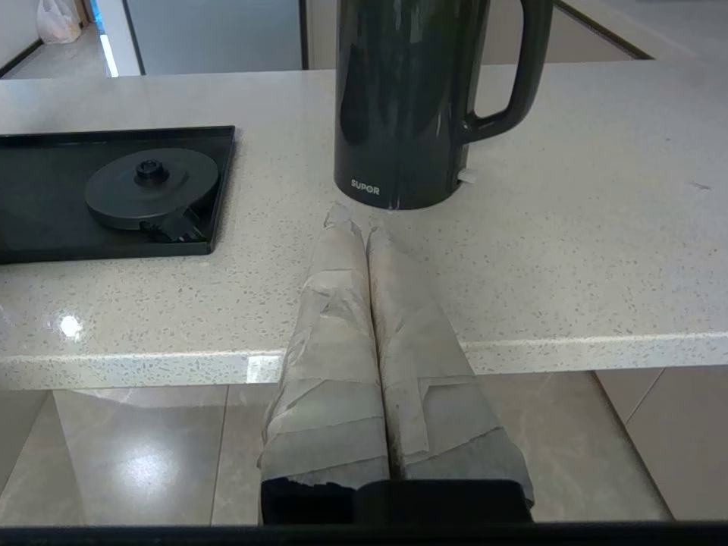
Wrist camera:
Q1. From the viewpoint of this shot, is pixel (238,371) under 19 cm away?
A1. No

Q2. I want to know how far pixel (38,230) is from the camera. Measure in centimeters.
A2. 43 cm

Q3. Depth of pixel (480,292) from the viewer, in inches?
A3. 16 in

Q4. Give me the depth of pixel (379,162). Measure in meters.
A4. 0.46 m

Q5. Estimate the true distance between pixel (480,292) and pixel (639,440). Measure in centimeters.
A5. 107 cm

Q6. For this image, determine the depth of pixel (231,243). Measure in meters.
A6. 0.43 m

